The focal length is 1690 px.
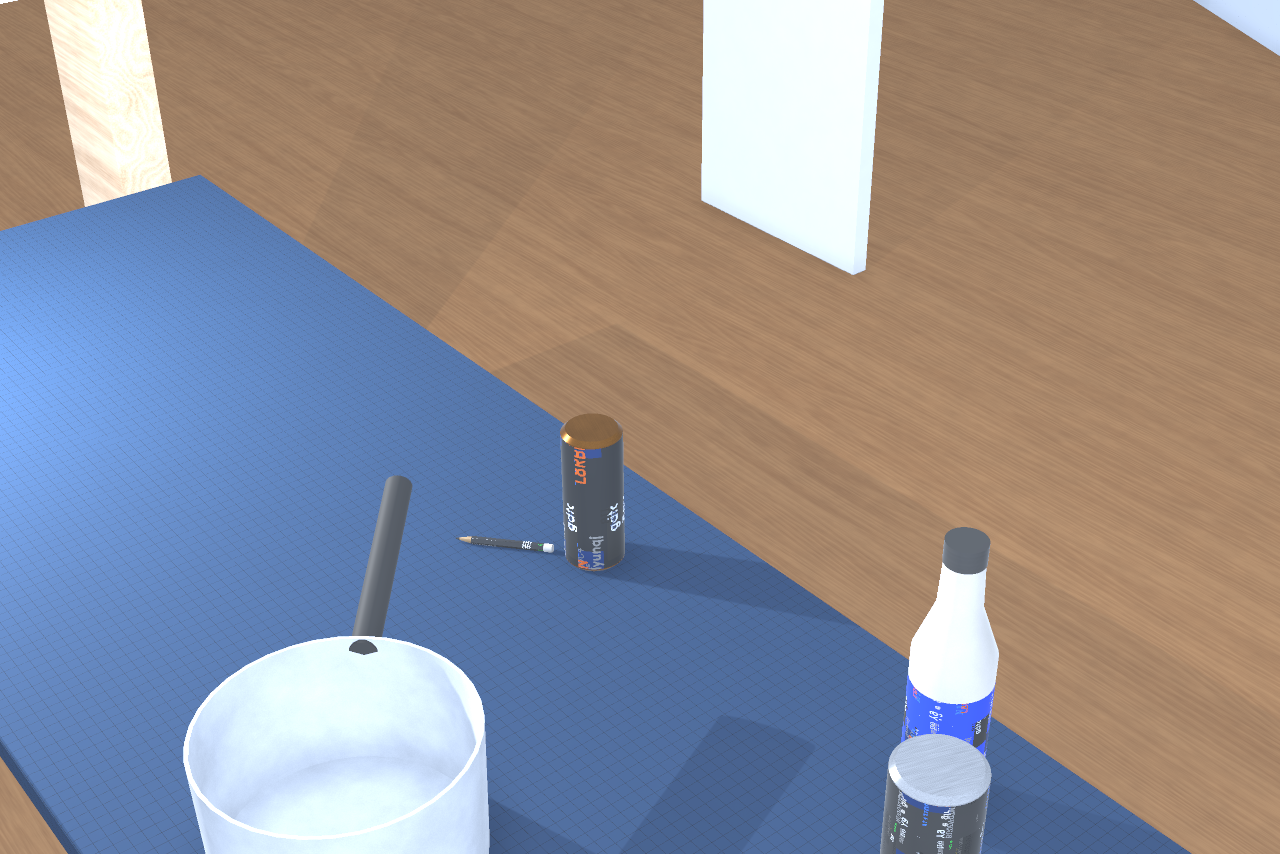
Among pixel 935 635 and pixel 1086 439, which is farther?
pixel 1086 439

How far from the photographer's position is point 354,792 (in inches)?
48.87

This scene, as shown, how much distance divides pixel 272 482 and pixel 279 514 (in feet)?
0.18

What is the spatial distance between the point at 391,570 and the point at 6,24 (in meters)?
4.54

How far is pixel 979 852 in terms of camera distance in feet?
3.65

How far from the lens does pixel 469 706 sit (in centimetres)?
118.4

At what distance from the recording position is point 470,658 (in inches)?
54.16

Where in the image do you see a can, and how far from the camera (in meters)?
(593, 491), 1.425 meters

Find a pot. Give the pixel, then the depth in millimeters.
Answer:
(344, 739), 1263 millimeters

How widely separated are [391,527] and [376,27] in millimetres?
4127

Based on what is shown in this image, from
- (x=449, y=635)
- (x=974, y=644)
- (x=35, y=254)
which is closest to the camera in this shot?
(x=974, y=644)

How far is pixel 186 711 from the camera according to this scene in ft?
4.34

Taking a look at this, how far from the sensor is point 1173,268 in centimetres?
374.4

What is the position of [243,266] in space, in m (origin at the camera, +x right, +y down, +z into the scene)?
(-0.465, -0.188, 1.984)

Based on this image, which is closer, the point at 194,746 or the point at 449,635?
the point at 194,746

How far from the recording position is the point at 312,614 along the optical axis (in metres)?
1.43

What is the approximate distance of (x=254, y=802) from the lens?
1.23 meters

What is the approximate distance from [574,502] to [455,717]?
0.910 feet

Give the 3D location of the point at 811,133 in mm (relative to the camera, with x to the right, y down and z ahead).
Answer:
(373, -638, 3672)
